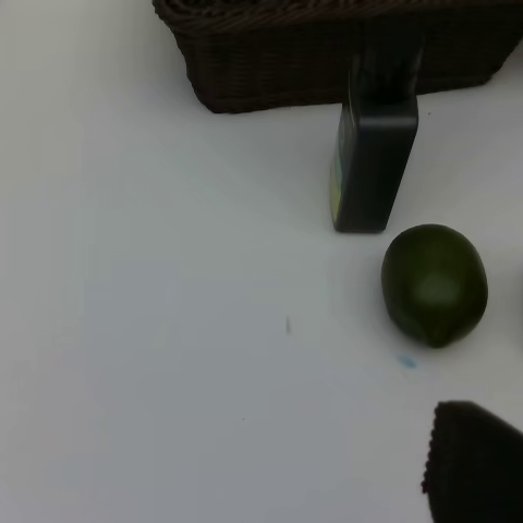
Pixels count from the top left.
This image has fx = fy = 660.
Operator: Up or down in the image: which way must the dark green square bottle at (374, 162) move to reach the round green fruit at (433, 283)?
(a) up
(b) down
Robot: b
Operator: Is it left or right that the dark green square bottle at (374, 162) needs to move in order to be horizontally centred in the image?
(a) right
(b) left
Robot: b
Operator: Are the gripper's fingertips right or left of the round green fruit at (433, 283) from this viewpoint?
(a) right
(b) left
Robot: b
